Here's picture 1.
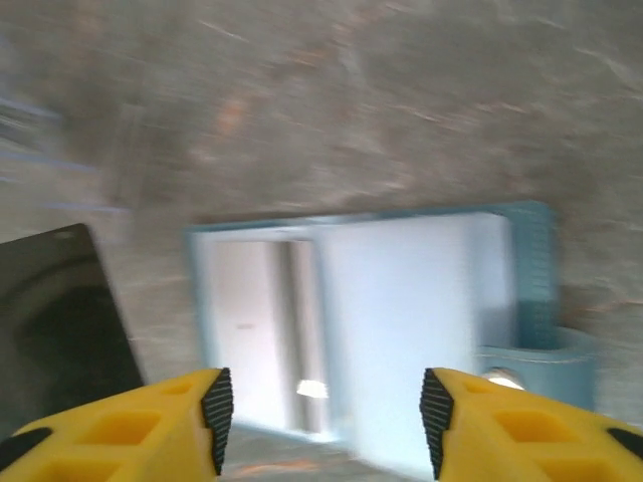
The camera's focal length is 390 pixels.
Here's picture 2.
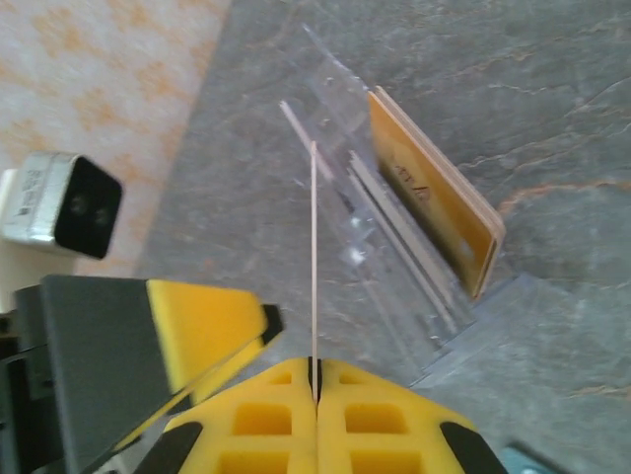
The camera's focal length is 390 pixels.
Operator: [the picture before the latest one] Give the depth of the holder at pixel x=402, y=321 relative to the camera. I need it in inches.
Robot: 5.7
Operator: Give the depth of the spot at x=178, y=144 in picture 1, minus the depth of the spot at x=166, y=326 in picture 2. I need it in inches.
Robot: 3.1
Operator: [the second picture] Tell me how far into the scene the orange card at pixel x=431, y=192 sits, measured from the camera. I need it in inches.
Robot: 6.0
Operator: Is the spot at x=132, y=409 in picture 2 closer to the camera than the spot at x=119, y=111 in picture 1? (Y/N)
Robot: Y
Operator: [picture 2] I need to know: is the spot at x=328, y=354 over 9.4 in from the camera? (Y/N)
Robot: Y
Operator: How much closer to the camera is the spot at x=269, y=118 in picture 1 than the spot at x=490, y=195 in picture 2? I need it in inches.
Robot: 2.9
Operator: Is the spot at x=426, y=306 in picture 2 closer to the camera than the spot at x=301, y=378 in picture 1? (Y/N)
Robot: N
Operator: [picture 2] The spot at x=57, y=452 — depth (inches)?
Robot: 4.7
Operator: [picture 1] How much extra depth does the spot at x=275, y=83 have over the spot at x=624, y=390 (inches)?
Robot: 1.6
